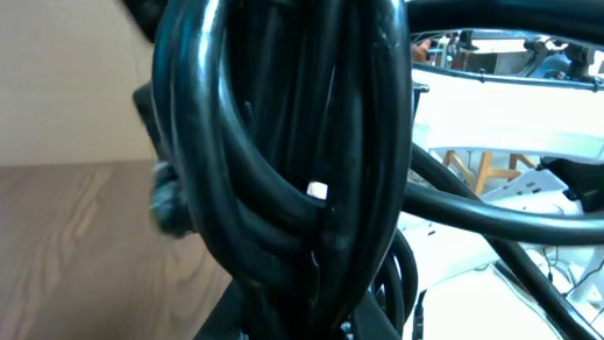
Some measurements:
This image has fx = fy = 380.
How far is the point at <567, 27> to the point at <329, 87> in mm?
42

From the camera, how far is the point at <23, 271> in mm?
595

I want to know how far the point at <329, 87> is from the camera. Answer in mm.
72

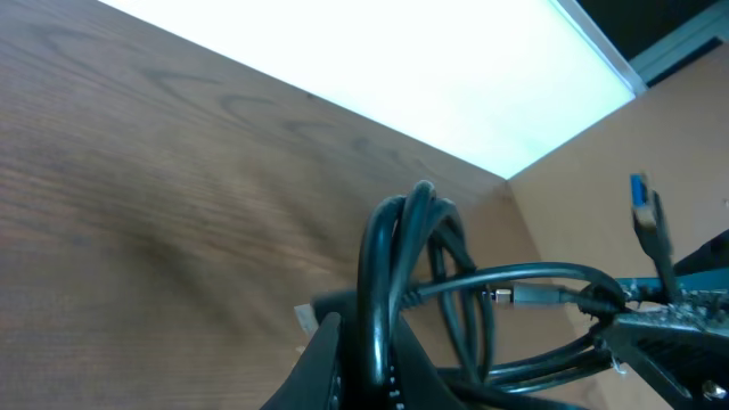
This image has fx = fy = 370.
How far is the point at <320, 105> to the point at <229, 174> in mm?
264

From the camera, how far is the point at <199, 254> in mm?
392

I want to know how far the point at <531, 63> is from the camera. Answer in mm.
713

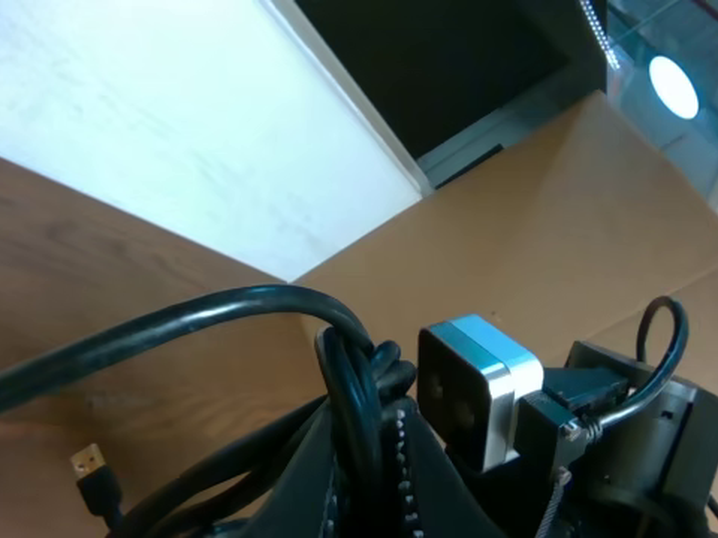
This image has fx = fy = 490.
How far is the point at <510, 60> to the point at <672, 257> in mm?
470

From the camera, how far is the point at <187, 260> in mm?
814

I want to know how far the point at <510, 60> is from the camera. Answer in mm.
928

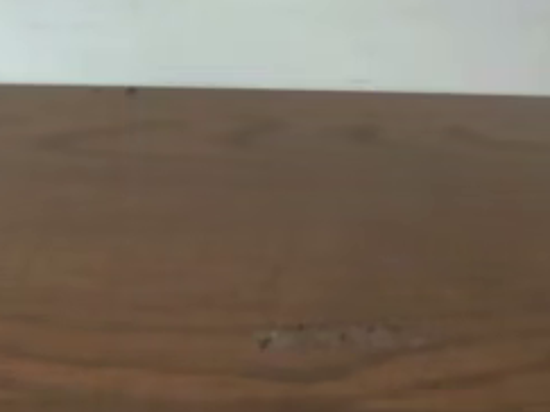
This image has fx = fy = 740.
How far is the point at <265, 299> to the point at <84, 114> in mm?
261

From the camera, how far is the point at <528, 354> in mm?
366

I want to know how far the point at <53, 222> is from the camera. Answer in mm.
441

